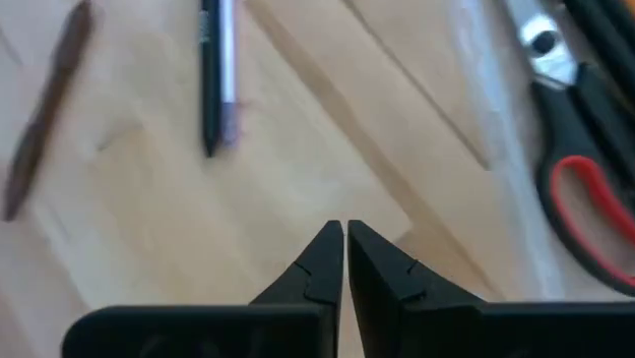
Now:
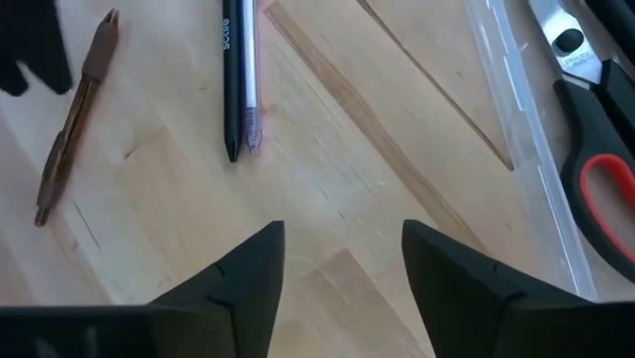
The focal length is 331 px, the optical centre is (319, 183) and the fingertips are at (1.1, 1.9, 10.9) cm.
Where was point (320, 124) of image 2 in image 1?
[298, 120]
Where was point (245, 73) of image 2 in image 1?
[222, 68]
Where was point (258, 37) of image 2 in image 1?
[237, 29]
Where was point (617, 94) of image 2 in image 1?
[590, 96]
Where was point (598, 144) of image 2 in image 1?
[570, 146]
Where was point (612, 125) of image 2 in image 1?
[584, 127]
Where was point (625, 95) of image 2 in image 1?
[597, 97]
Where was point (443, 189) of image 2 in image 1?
[419, 187]
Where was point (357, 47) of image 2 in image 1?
[337, 43]
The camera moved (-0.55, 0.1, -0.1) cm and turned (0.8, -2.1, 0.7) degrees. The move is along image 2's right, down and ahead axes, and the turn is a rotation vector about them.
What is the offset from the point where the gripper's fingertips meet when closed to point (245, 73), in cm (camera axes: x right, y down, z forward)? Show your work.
In image 1: (222, 68)
Lens distortion: small
Corrected for the turn = (222, 68) rotated by (-0.8, 2.1, -0.7) degrees = (234, 75)
Parallax in x = 234 − 245 = -11 px
Pixels from centre = 234 − 319 = -85 px
Depth = (focal length × move right − pixels from centre × move ahead) / parallax = (331 × (-0.55) − (-85) × (-0.1)) / (-11) = (-182.05 − 8.5) / (-11) = -190.55 / (-11) = 17.3 cm
Right of the camera = (x − centre x) × depth / focal length = (245 − 319) × 17.3 / 331 = -3.9 cm
Down from the camera = (y − centre y) × depth / focal length = (73 − 183) × 17.3 / 331 = -5.7 cm
From the fingertips = (right, down, depth) − fingertips = (-3.9, -5.7, 17.3) − (1.1, 1.9, 10.9) = (-5.0, -7.6, 6.4) cm
Between the fingers? no
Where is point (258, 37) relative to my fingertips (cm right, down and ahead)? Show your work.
In image 1: (237, 29)
Lens distortion: small
Corrected for the turn = (237, 29) rotated by (-0.8, 2.1, -0.7) degrees = (248, 37)
Parallax in x = 248 − 258 = -10 px
Pixels from centre = 248 − 319 = -71 px
Depth = (focal length × move right − pixels from centre × move ahead) / parallax = (331 × (-0.55) − (-71) × (-0.1)) / (-10) = (-182.05 − 7.1) / (-10) = -189.15 / (-10) = 18.9 cm
Right of the camera = (x − centre x) × depth / focal length = (258 − 319) × 18.9 / 331 = -3.5 cm
Down from the camera = (y − centre y) × depth / focal length = (37 − 183) × 18.9 / 331 = -8.3 cm
From the fingertips = (right, down, depth) − fingertips = (-3.5, -8.3, 18.9) − (1.1, 1.9, 10.9) = (-4.6, -10.2, 8.0) cm
Between the fingers? no
